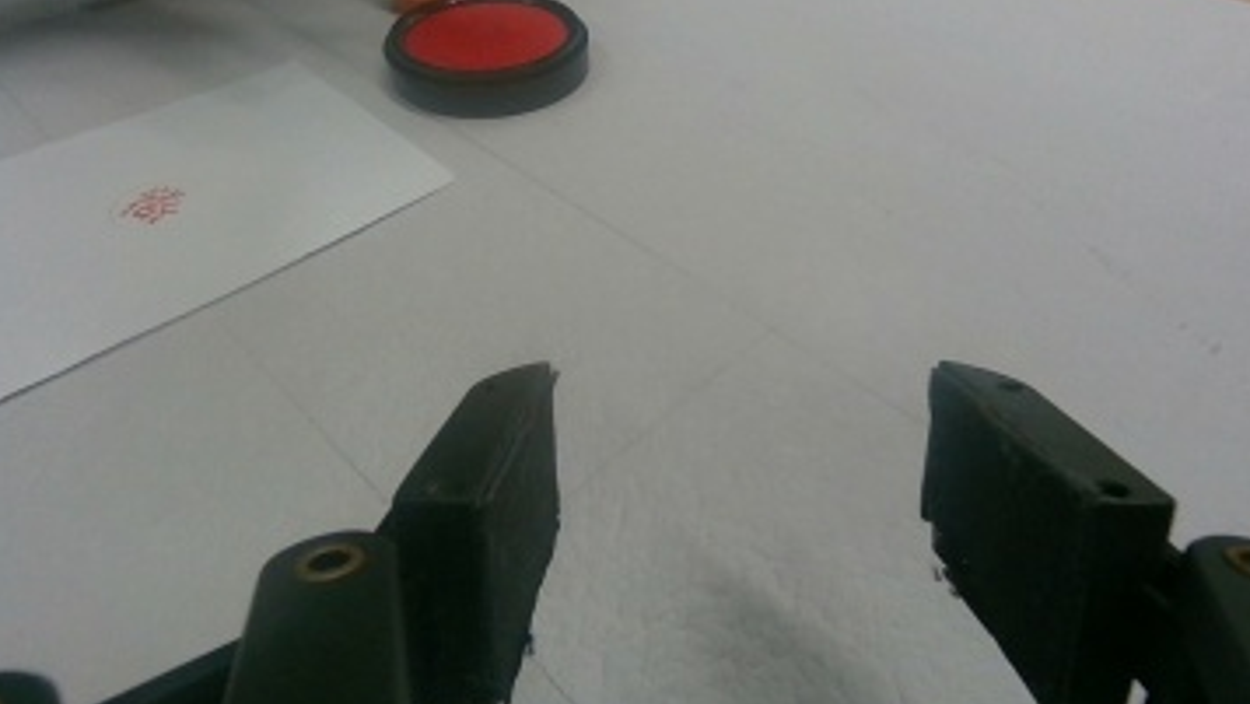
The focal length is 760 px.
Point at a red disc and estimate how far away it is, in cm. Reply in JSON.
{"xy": [481, 36], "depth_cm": 25.9}
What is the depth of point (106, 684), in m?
0.125
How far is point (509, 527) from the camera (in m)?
0.078
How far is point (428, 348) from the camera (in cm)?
17.8
